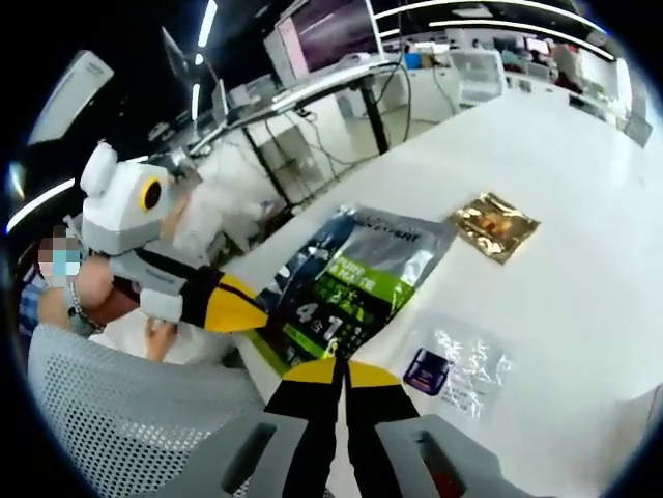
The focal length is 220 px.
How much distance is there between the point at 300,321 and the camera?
14.5 cm

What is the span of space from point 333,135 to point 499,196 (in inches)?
72.59

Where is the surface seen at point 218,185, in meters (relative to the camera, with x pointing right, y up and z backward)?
(-0.829, 0.488, -1.209)

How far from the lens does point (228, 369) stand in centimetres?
13.7

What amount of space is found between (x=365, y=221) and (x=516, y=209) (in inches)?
5.55

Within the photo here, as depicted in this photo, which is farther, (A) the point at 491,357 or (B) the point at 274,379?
(B) the point at 274,379

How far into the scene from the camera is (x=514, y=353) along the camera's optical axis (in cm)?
8.7

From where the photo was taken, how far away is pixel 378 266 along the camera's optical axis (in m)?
0.15

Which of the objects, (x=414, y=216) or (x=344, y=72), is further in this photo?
(x=344, y=72)

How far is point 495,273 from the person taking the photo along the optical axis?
12.3 centimetres

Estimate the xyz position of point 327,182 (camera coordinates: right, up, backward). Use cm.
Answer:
(-14.9, 69.5, -188.2)

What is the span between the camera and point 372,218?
0.19 metres

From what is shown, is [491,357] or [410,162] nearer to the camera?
[491,357]

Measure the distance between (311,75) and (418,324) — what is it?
0.62m

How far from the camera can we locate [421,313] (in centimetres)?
12.7

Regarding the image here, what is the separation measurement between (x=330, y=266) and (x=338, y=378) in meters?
0.10

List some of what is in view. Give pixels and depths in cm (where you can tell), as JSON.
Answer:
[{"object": "clear plastic bag", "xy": [457, 363]}, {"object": "small gold packet", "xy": [494, 225], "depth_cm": 14.5}]

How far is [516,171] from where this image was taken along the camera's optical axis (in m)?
0.18
